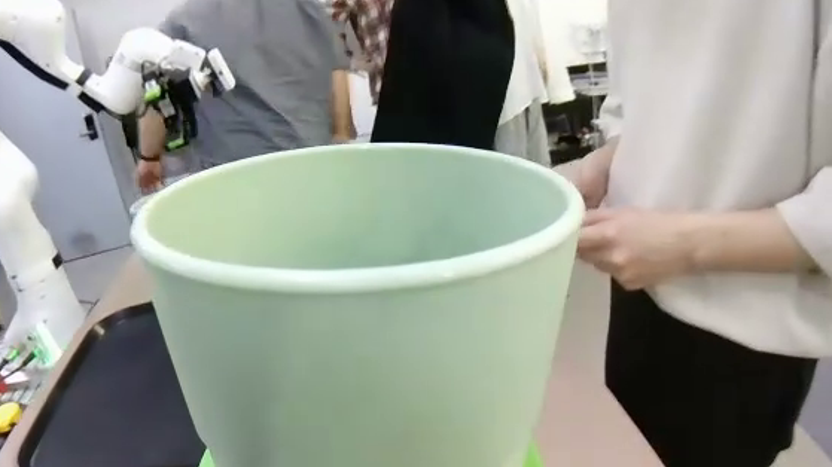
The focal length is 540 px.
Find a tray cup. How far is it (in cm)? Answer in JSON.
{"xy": [360, 298], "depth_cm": 6.2}
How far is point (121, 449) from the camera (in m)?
0.446
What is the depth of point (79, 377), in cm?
57.8
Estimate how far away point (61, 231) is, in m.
3.942
